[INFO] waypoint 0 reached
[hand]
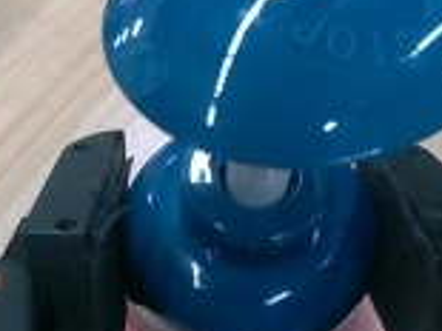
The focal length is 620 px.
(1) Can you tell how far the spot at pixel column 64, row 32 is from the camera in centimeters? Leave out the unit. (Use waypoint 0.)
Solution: 29.3
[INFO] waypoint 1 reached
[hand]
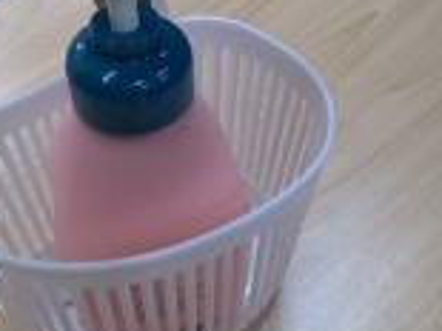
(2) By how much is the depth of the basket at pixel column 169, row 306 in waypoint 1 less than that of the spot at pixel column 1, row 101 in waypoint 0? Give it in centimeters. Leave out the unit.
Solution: 6.6
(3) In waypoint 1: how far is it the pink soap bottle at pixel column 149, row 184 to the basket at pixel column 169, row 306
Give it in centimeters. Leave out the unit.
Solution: 4.3
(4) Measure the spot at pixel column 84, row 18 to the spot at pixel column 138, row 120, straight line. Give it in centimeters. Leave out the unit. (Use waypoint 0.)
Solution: 6.9
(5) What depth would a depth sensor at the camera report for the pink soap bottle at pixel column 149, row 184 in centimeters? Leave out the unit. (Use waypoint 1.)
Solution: 18.8
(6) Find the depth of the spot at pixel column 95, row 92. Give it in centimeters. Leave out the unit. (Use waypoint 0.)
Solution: 27.3
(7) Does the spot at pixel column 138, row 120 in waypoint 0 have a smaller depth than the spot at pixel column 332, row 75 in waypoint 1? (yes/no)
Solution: yes
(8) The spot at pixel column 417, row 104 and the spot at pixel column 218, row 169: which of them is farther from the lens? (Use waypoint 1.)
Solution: spot at pixel column 417, row 104
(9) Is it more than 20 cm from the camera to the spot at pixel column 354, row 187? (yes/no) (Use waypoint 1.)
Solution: yes
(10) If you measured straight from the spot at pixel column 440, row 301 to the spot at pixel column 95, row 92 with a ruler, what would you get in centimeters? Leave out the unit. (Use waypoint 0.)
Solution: 21.9
